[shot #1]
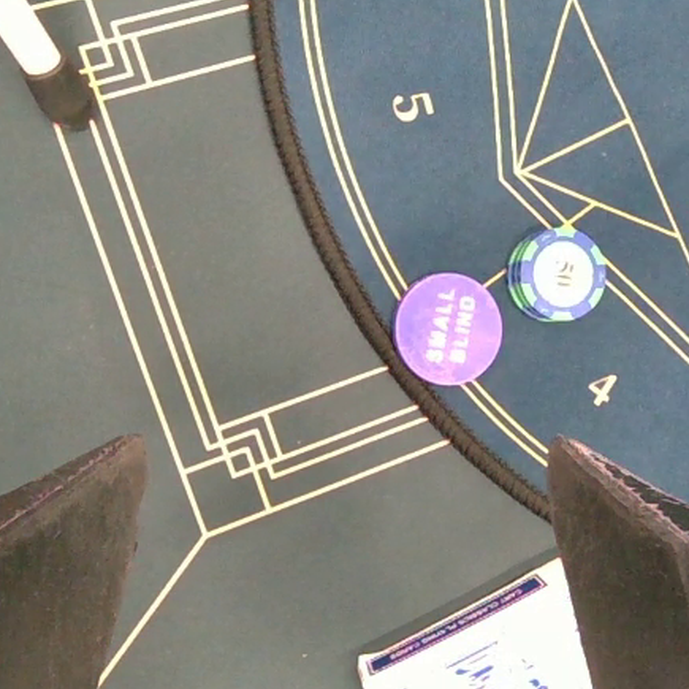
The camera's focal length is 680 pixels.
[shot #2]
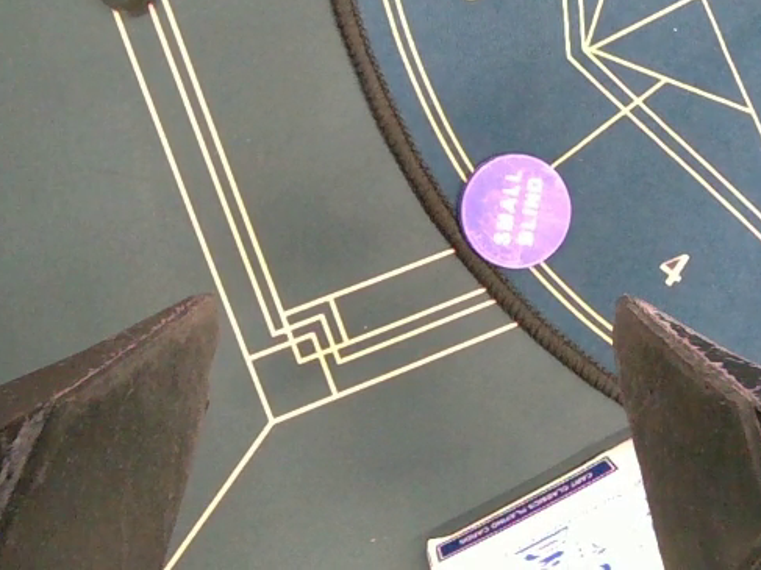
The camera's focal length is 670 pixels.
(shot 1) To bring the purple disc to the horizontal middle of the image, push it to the left.
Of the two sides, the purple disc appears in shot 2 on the right.
